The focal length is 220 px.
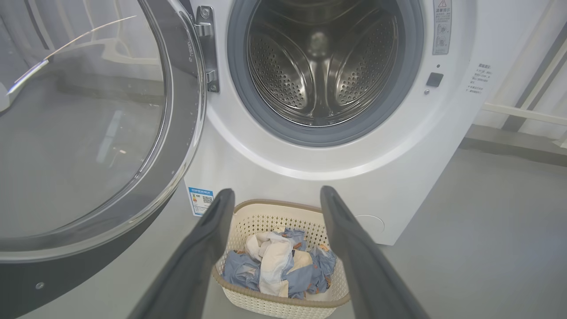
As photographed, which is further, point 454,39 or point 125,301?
point 125,301

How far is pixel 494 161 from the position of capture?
3.471ft

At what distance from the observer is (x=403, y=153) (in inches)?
16.35

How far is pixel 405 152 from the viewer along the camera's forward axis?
1.354 ft

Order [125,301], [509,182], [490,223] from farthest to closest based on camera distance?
[509,182] → [490,223] → [125,301]

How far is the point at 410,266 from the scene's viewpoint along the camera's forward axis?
0.549 meters

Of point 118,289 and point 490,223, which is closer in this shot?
point 118,289

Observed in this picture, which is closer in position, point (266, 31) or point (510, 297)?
point (266, 31)

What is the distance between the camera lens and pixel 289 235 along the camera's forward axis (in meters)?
0.512

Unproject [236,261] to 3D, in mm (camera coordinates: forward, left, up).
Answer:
(438, 92, -213)

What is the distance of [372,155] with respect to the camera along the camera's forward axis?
17.37 inches

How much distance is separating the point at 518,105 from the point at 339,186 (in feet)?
4.280

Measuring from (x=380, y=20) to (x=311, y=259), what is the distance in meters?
0.466

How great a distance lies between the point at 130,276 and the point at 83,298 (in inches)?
3.51

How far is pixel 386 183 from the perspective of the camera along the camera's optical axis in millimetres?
460

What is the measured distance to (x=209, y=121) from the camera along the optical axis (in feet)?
1.379

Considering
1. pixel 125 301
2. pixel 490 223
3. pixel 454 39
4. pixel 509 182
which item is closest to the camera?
pixel 454 39

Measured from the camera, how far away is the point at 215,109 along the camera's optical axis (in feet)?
1.384

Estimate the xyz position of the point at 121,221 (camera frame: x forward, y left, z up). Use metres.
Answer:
(0.182, 0.136, -0.056)

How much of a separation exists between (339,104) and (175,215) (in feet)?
1.726

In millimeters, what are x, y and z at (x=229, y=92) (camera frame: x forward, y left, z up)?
(401, 98, 115)

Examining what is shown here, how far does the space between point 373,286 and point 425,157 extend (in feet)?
1.416

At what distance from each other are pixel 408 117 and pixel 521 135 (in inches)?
56.14
